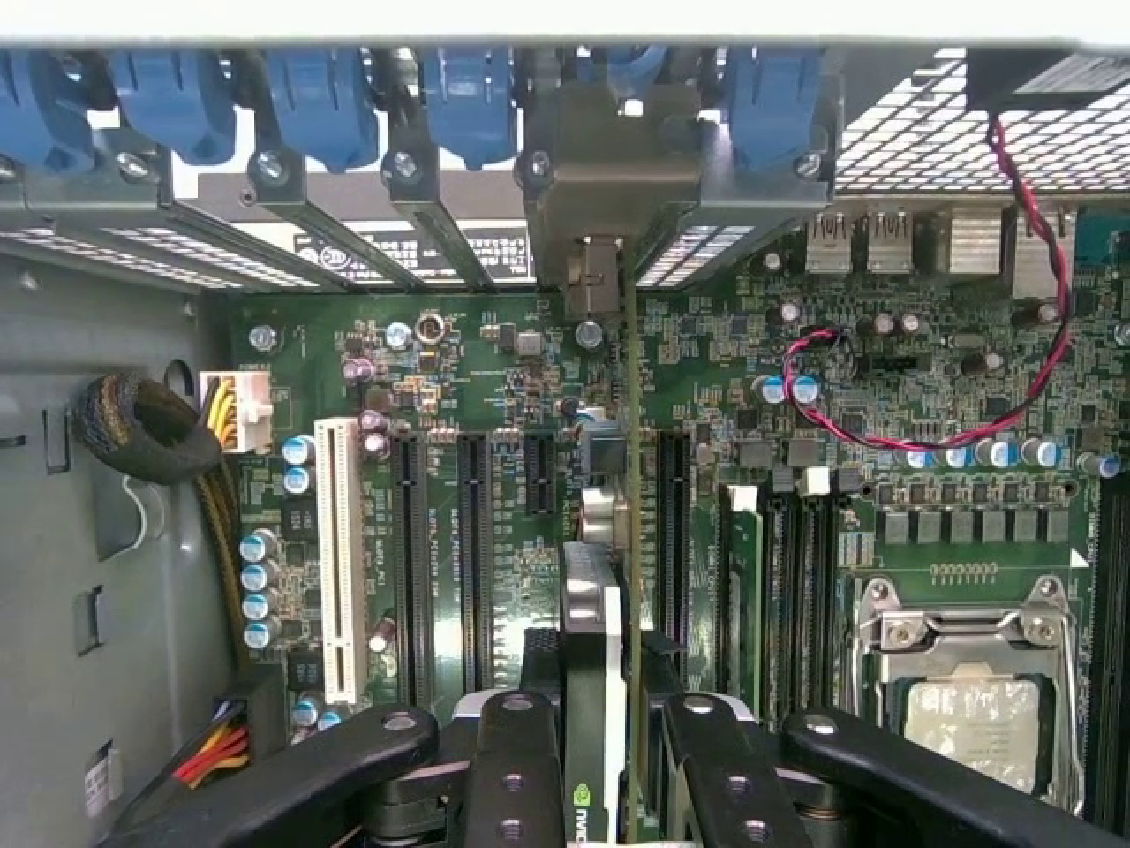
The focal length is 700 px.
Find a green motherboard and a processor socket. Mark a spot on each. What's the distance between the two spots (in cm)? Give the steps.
Green motherboard: at (440, 355), depth: about 21.5 cm
Processor socket: at (964, 709), depth: about 22.0 cm
Difference in the image plane: about 20.0 cm
Depth difference = 22.0 - 21.5 = 0.5 cm
Total distance = sqrt(difference in the image plane^2 + depth difference^2) = sqrt(20.0^2 + 0.5^2) = 20.0 cm
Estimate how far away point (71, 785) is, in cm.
15.3
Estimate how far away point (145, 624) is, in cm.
18.1
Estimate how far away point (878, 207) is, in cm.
18.8
